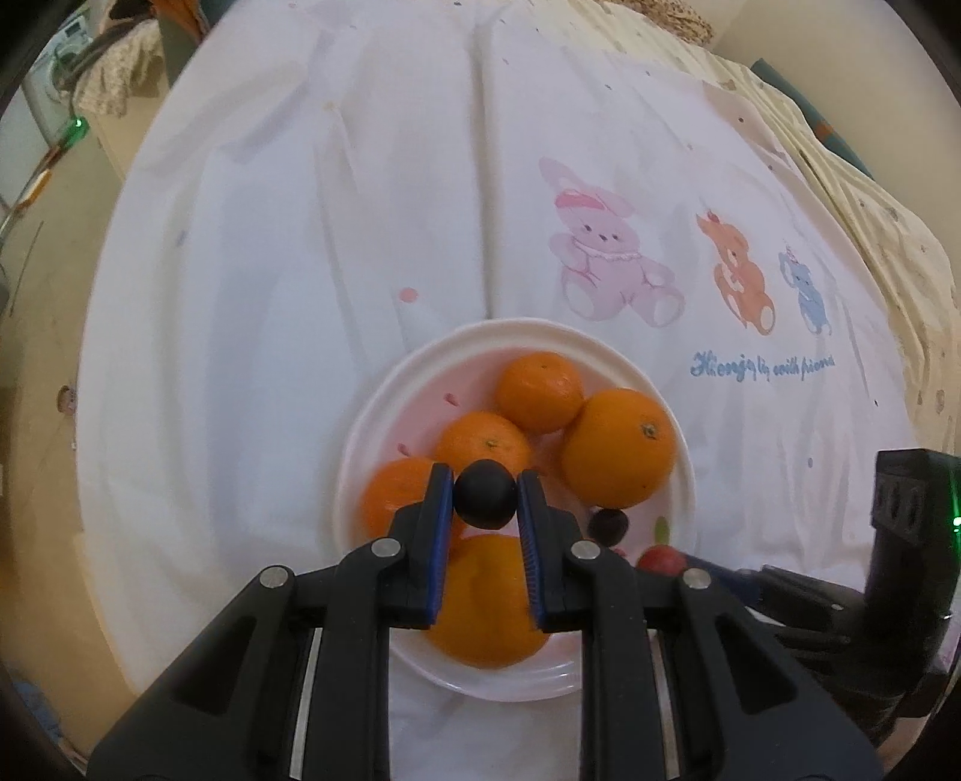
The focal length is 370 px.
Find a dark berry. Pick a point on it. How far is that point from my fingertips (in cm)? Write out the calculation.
Where the fingertips would meet: at (482, 482), depth ~ 13.1 cm
Dark berry: at (485, 494), depth ~ 11.2 cm
Ahead = object depth - fingertip depth = 11.2 - 13.1 = -1.9 cm
Right of the fingertips ~ 0.1 cm
Down from the fingertips ~ -0.1 cm
Total distance = sqrt(ahead**2 + right**2 + down**2) = sqrt((-1.9)**2 + 0.1**2 + (-0.1)**2) = 1.9 cm
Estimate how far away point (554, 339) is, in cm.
20.0
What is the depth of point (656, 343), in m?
0.237
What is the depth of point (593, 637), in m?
0.056
